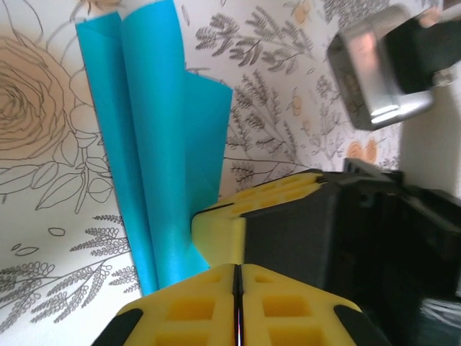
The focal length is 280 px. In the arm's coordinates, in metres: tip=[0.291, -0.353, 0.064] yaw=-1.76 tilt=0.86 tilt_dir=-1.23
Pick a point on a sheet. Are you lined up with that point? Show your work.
Sheet: at (68, 273)
Spot straight below the gripper: (173, 249)
Offset right in the image ≈ -0.038 m
Offset up in the image ≈ -0.002 m
Image right, in the arm's axes = (cos(yaw), sin(yaw)) = (cos(-1.76), sin(-1.76)) = (-0.188, -0.982)
Image up, in the arm's axes = (-sin(yaw), cos(yaw)) = (0.982, -0.188)
Move = offset right · image right + offset up · image up = -0.038 · (-0.188, -0.982) + (-0.002) · (0.982, -0.188) = (0.005, 0.038) m
Goal = tip + move = (0.291, -0.353) + (0.005, 0.038) = (0.296, -0.315) m
Length of the move = √(0.005² + 0.038²) = 0.038 m
Lined up (within 0.02 m)? 0.038 ≥ 0.02, so no
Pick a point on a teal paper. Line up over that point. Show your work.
Teal paper: at (178, 115)
Spot straight below the gripper: (173, 249)
Offset right in the image ≈ -0.002 m
Offset up in the image ≈ 0.057 m
Image right, in the arm's axes = (cos(yaw), sin(yaw)) = (cos(-1.76), sin(-1.76)) = (-0.188, -0.982)
Image up, in the arm's axes = (-sin(yaw), cos(yaw)) = (0.982, -0.188)
Move = offset right · image right + offset up · image up = -0.002 · (-0.188, -0.982) + 0.057 · (0.982, -0.188) = (0.056, -0.009) m
Goal = tip + move = (0.291, -0.353) + (0.056, -0.009) = (0.347, -0.362) m
Length of the move = √(0.056² + (-0.009)²) = 0.057 m
Lined up before the move (within 0.02 m)? 0.057 ≥ 0.02, so no
